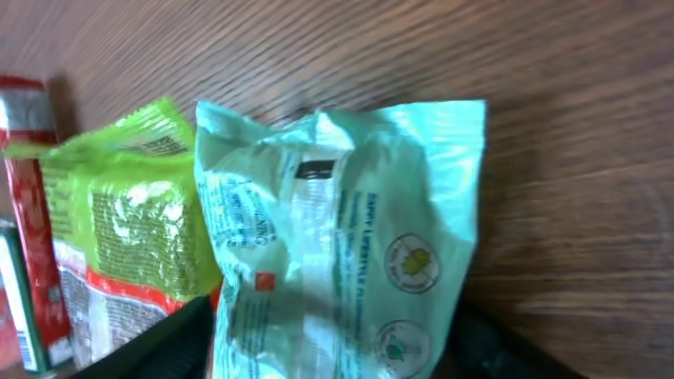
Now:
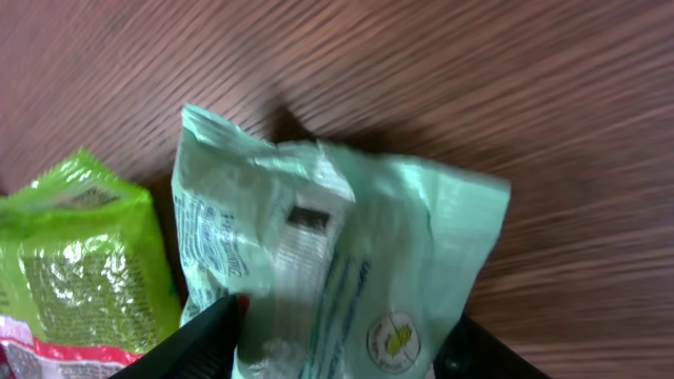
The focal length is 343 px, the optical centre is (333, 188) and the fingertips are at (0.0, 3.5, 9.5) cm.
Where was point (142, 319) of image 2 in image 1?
[187, 269]
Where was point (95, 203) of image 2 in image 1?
[166, 151]
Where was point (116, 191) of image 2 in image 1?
[186, 143]
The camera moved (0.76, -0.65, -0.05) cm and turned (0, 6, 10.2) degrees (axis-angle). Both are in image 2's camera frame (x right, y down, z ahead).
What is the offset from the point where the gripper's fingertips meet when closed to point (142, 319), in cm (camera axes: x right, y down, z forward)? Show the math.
In image 1: (187, 269)
Lens distortion: small
Corrected for the turn = (187, 269) rotated by (0, -6, -10.2) degrees = (161, 302)
Parallax in x = 161 - 142 = 19 px
Pixels from centre = 161 - 333 = -172 px
Depth = (focal length × move right - pixels from centre × move ahead) / parallax = (343 × 0.76 - (-172) × (-0.05)) / 19 = (260.68 - 8.6) / 19 = 252.08 / 19 = 13.3 cm
Right of the camera ≈ -7.5 cm
Down from the camera ≈ 5.2 cm
From the fingertips = (right, down, depth) - fingertips = (-7.5, 5.2, 13.3) - (0.0, 3.5, 9.5) = (-7.5, 1.7, 3.8) cm
Between the fingers? no
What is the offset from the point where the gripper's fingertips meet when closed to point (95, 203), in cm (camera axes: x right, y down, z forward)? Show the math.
In image 1: (166, 151)
Lens distortion: small, but the shift is too small to rely on once the turn is undone
Depth by eye ≈ 11.9 cm
Right of the camera = (x - centre x) × depth / focal length = (95 - 333) × 11.9 / 343 = -8.3 cm
Down from the camera = (y - centre y) × depth / focal length = (203 - 188) × 11.9 / 343 = 0.5 cm
From the fingertips = (right, down, depth) - fingertips = (-8.3, 0.5, 11.9) - (0.0, 3.5, 9.5) = (-8.3, -3.0, 2.4) cm
Between the fingers? no
